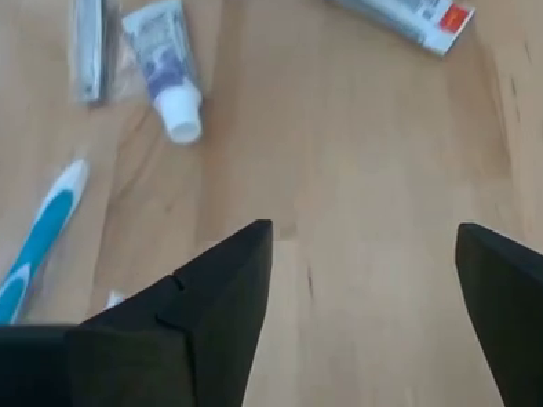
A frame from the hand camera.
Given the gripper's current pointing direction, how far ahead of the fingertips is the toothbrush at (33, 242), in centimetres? approximately 7.7 centimetres
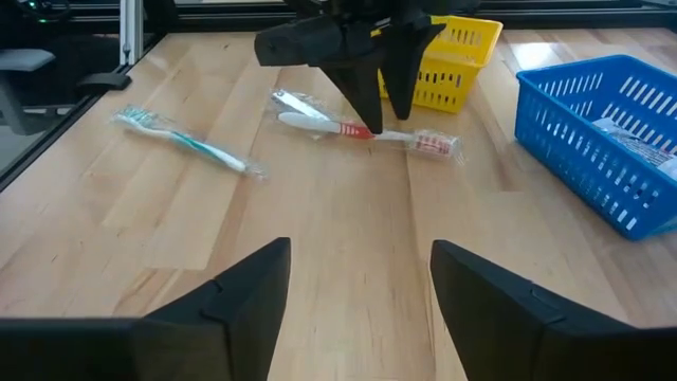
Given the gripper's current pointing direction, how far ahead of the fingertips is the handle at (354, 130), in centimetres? approximately 21.4 centimetres
